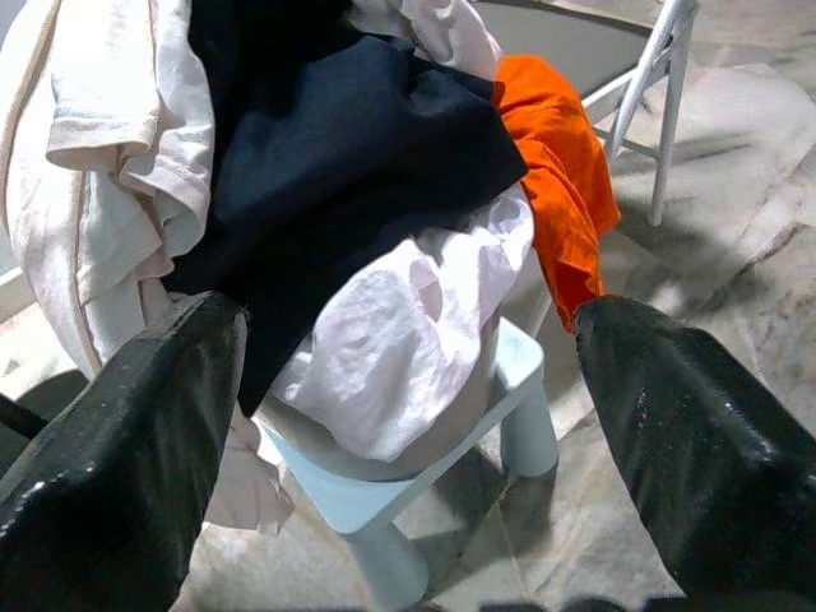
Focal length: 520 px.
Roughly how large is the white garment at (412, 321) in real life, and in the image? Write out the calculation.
Real size ≈ 16.4 cm
Edges: (330, 430), (517, 184)
Apparent size = √((517 - 330)² + (430 - 184)²) = 309 px
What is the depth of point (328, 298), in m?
0.243
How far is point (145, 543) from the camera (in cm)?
6.3
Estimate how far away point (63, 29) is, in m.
0.231
